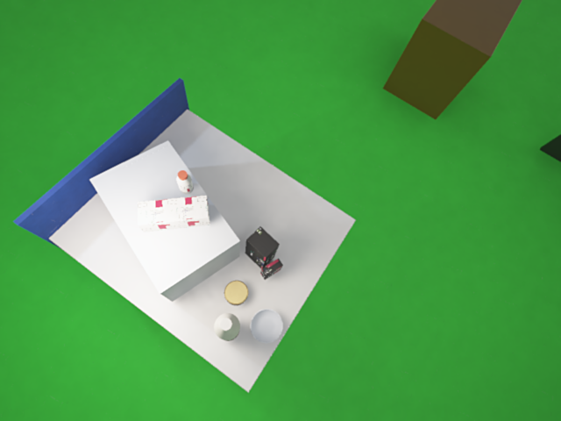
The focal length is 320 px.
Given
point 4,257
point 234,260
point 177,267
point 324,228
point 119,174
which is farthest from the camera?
point 4,257

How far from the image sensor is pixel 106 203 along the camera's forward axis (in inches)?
40.70

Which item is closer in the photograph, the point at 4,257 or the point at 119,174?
the point at 119,174

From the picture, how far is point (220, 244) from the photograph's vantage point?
1028 mm

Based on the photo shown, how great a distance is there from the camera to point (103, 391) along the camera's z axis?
1603 mm

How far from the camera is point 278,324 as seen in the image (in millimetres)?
1138

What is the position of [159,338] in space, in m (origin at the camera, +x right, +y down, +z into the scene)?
(-0.641, 0.683, 1.722)

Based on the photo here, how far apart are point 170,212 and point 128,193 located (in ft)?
0.630

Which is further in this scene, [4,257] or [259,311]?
[4,257]

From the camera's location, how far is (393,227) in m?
2.144

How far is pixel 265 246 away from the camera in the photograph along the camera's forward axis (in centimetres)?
106.9

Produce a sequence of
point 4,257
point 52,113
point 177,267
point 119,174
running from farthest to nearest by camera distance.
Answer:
1. point 52,113
2. point 4,257
3. point 119,174
4. point 177,267

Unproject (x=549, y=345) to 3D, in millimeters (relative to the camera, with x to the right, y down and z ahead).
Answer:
(1634, 818, 1969)

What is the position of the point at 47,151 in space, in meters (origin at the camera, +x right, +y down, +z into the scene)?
(-1.474, -0.375, 2.051)

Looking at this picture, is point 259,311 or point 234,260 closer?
point 259,311

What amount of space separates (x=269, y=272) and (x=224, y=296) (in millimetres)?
177

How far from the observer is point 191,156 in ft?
4.471

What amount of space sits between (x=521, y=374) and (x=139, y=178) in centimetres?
229.7

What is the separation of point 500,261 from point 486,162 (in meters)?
0.772

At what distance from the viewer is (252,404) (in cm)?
165.9

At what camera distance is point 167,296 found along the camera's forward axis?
1039 mm

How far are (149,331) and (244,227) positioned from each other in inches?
36.52

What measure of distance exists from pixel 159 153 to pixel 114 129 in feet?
4.266
